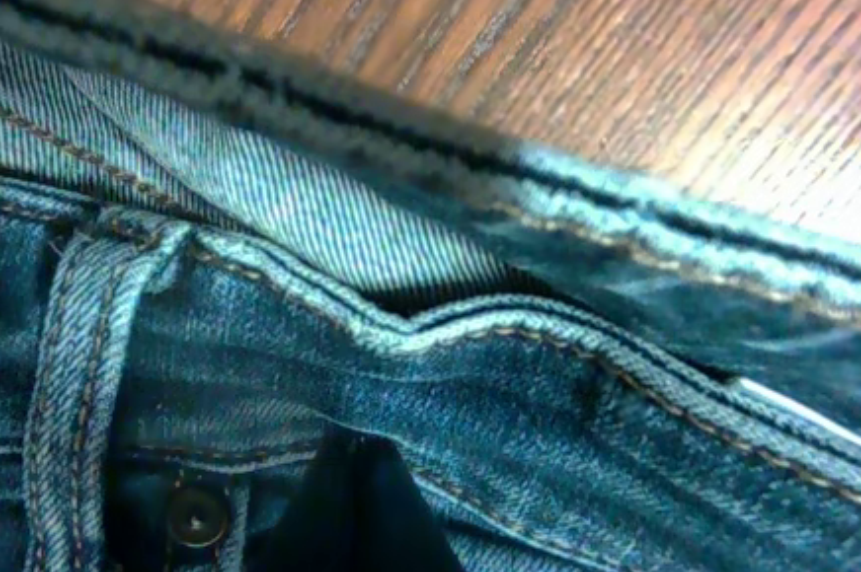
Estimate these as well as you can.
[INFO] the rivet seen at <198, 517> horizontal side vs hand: Left
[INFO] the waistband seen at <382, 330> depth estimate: 9 centimeters
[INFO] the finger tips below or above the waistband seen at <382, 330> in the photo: Below
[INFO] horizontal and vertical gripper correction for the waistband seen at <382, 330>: Right by 0 centimeters, up by 2 centimeters
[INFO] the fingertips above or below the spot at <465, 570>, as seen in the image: Above
